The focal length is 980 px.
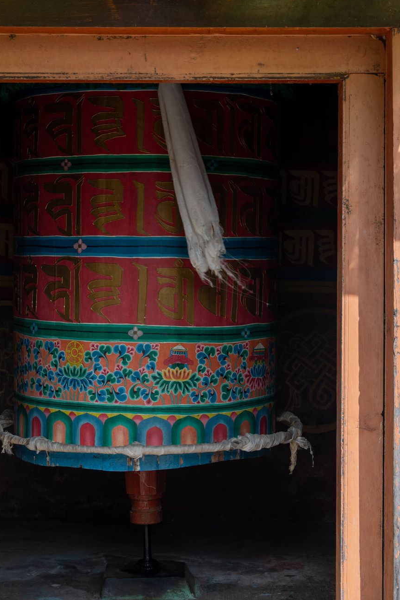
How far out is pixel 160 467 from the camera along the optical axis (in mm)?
4066

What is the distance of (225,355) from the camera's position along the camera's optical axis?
13.6ft

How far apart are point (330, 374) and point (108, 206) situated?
6.91ft

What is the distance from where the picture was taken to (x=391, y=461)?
295cm

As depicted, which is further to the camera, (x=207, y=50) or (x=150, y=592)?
(x=150, y=592)

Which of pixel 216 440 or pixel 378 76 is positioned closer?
pixel 378 76

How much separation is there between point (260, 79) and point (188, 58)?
0.23 meters

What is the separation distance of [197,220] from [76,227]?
522 millimetres

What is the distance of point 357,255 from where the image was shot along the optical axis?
3.02 meters

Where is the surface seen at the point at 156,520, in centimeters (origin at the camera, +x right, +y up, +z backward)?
(-20, -100, -451)

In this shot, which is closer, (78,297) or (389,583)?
(389,583)

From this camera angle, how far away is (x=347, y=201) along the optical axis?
3017 mm

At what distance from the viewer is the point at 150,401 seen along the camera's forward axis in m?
4.04

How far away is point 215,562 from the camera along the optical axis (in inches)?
196

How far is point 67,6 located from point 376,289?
1.25 m

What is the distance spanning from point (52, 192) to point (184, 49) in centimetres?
138

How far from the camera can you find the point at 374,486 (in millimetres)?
3049

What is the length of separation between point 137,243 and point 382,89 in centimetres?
139

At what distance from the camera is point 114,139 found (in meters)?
4.03

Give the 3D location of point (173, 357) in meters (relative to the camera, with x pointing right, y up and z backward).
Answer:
(-0.11, -0.24, -4.06)

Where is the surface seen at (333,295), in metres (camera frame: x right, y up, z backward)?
(0.76, 0.03, -5.64)
